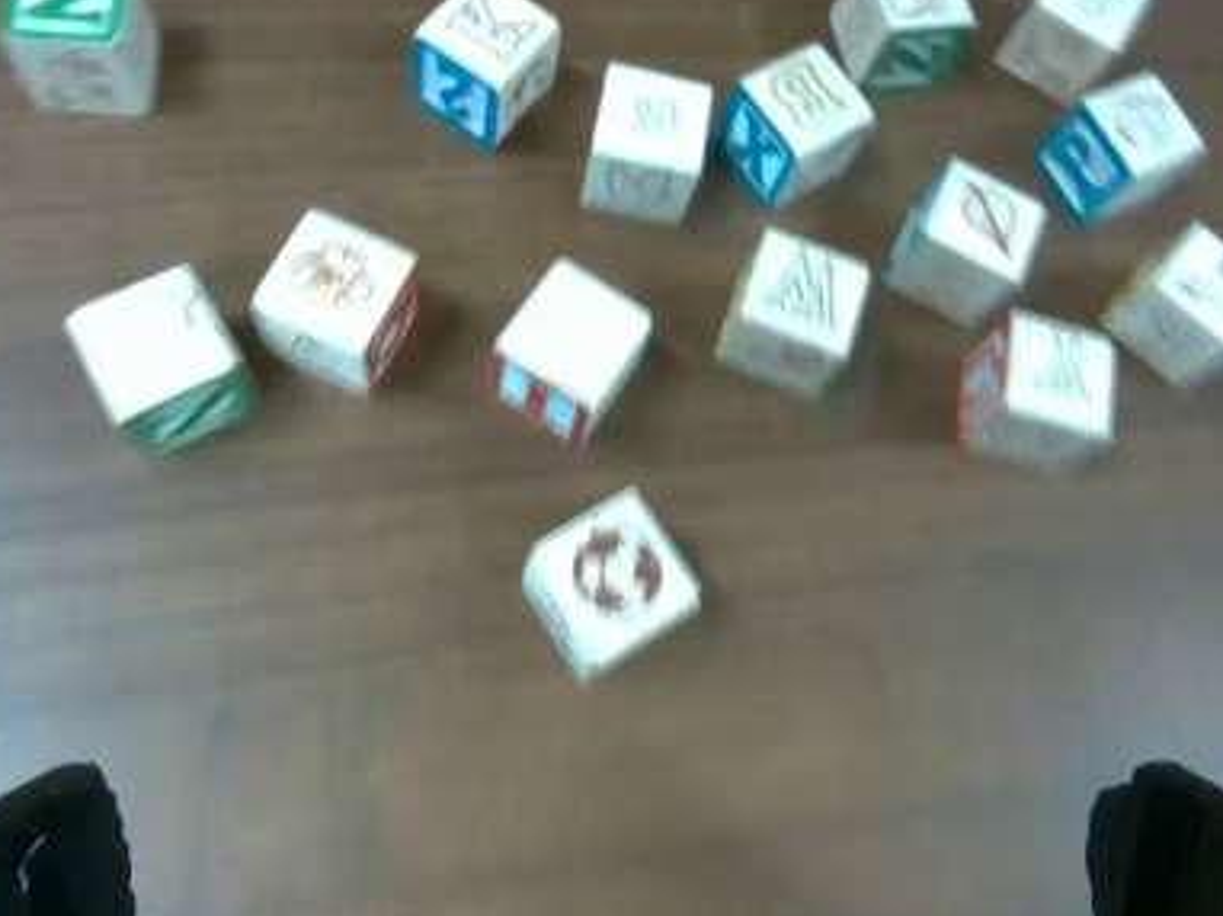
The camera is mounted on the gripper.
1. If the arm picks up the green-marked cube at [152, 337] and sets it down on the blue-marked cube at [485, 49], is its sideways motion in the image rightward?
Yes.
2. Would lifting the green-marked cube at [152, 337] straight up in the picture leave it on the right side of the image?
No.
